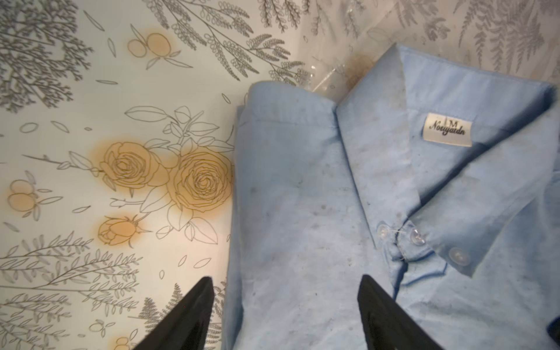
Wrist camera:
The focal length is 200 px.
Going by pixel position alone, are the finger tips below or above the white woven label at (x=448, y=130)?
Below

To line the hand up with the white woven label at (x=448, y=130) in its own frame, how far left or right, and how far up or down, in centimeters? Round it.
15 cm to the right, 4 cm up

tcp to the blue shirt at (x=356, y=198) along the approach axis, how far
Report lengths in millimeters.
68 mm

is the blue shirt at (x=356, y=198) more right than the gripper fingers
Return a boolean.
True

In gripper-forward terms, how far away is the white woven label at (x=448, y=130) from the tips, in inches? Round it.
4 in

